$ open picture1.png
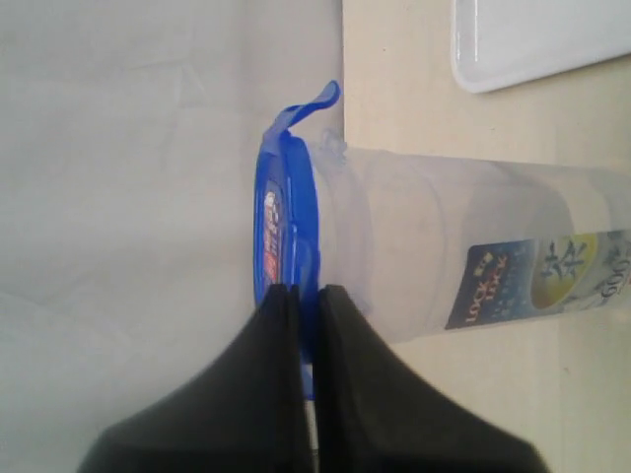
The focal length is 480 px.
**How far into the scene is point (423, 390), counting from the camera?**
7.2 cm

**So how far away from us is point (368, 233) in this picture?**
15.2 cm

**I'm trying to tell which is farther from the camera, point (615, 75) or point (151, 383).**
Point (151, 383)

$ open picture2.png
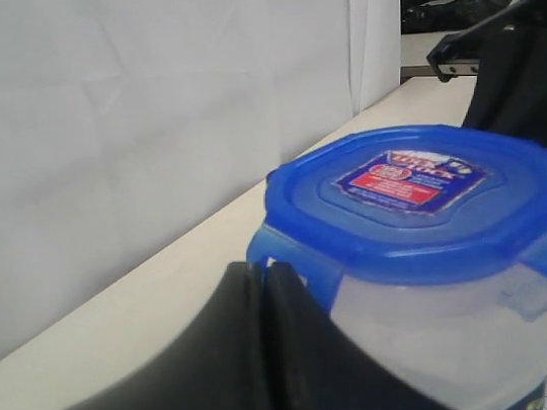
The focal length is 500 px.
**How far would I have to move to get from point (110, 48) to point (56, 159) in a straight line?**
10.6 cm

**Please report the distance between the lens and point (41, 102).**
37.8 cm

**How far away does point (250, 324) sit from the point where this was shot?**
8.7 cm

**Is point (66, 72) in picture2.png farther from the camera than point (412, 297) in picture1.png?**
Yes

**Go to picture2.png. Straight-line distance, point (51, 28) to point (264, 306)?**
36.0 cm

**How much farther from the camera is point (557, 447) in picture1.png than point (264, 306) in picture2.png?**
17.3 cm

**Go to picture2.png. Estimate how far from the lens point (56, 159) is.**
39.4 cm

